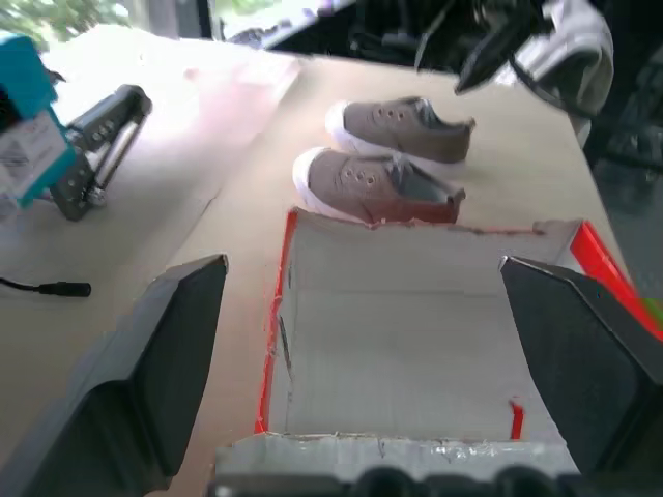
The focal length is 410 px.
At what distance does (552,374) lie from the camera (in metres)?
0.078

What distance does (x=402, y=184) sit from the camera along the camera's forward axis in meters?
0.329

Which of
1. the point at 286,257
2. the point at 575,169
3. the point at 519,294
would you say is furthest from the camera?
the point at 575,169

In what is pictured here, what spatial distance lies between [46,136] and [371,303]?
0.261 metres

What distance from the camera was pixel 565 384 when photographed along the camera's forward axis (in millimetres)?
75

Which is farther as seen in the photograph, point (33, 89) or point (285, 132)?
point (285, 132)

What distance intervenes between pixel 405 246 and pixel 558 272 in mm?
200

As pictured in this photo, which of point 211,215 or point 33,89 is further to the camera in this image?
point 211,215

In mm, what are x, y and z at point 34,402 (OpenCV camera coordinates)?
(-185, 96, 252)

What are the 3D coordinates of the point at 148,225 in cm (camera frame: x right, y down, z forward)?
(-16.3, -2.2, 36.4)

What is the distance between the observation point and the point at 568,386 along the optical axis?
0.242ft

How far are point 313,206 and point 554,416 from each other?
0.317 metres

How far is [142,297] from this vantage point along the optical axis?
2.92 inches

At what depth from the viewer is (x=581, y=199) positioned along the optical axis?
42.1 centimetres

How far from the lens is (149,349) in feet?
0.208

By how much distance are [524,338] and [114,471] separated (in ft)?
0.268

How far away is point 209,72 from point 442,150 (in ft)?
1.222

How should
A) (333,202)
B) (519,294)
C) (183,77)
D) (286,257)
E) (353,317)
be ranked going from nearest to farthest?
(519,294) → (286,257) → (353,317) → (333,202) → (183,77)

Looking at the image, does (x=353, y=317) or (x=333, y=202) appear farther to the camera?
(x=333, y=202)

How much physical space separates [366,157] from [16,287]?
29.6 centimetres

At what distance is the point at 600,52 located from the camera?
1.976 feet

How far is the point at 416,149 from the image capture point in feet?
1.395

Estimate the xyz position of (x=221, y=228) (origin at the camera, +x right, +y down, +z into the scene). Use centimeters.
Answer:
(-9.8, -1.9, 36.6)
